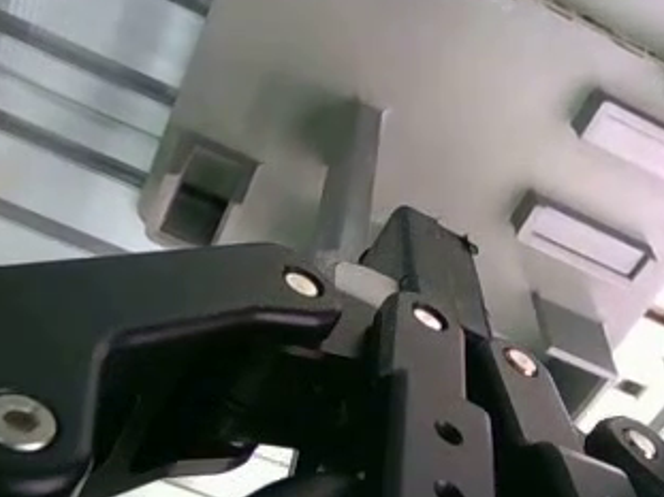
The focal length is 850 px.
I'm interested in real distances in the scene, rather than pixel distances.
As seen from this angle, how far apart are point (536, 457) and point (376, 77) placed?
0.240m

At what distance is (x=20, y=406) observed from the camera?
7.5 centimetres

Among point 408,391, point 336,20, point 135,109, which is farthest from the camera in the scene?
point 135,109

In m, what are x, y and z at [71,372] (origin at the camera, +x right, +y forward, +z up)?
(-0.025, 0.081, -0.012)

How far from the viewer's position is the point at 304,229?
358 millimetres

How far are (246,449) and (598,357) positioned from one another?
10.10 inches

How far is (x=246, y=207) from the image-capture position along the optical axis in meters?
0.354

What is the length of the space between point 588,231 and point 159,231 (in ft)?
0.555

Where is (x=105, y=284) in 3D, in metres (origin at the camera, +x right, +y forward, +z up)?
(-0.026, 0.097, -0.004)

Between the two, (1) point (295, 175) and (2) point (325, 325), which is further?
(1) point (295, 175)

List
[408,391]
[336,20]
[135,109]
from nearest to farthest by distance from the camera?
[408,391]
[336,20]
[135,109]

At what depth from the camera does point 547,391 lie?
12.5 cm

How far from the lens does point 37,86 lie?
1.129 ft

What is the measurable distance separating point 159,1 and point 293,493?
27.3 centimetres

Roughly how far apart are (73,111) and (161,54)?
4.5cm

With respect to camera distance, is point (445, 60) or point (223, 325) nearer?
point (223, 325)

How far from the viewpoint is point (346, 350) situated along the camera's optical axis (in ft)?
0.395

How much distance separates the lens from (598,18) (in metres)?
0.308

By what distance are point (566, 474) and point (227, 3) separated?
258 mm

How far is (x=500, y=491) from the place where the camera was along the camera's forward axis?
10.9 centimetres

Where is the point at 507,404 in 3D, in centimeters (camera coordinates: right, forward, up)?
(2.4, 11.6, -2.2)

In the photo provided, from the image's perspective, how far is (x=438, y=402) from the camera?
10.1 cm

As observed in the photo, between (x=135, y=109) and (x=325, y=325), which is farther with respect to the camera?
(x=135, y=109)
